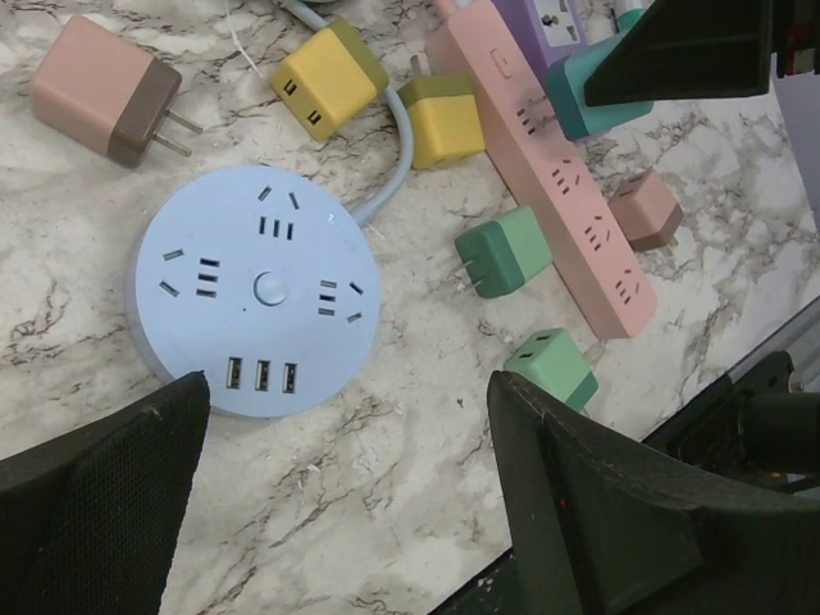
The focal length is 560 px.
Coming at the pink power strip from the side opposite the round blue socket hub: is that the right or left in the camera image?
right
Counting pixel rows from the top of the image, which of the pink power strip or the round blue socket hub has the higher row index?
the round blue socket hub
In a horizontally flipped copy of this photo, which side would the pink power strip be on compared with the round blue socket hub, left or right?
left
